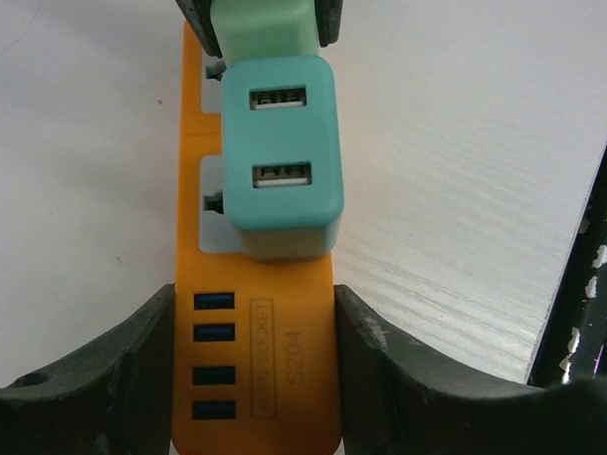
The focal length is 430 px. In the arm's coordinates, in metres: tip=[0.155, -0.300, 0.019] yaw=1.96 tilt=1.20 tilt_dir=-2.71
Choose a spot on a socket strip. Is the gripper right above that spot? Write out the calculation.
Socket strip: pixel (254, 378)
Where the gripper would land: (258, 294)
Gap right in the image ≈ 0.002 m
Gap up in the image ≈ -0.028 m
Image right, in the arm's axes = (cos(yaw), sin(yaw)) = (cos(1.96), sin(1.96)) = (-0.379, 0.925)
Image up, in the arm's axes = (-sin(yaw), cos(yaw)) = (-0.925, -0.379)
Move = gap right × image right + gap up × image up = 0.002 × (-0.379, 0.925) + (-0.028) × (-0.925, -0.379) = (0.025, 0.012) m
Target = tip + move = (0.155, -0.300) + (0.025, 0.012) = (0.180, -0.288) m
Length of the move = √(0.025² + 0.012²) = 0.028 m
Lined up (within 0.02 m)? 0.028 ≥ 0.02, so no
